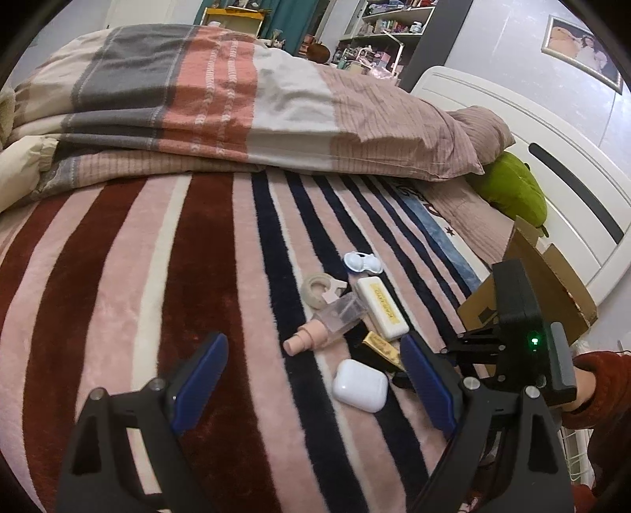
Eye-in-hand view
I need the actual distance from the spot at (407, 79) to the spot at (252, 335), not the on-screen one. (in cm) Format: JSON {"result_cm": 167.3}
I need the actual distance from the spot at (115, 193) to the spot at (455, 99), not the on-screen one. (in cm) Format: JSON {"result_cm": 144.4}
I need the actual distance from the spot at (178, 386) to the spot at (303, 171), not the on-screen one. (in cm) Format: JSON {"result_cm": 47.1}
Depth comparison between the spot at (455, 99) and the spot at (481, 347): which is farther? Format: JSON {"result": "spot at (455, 99)"}
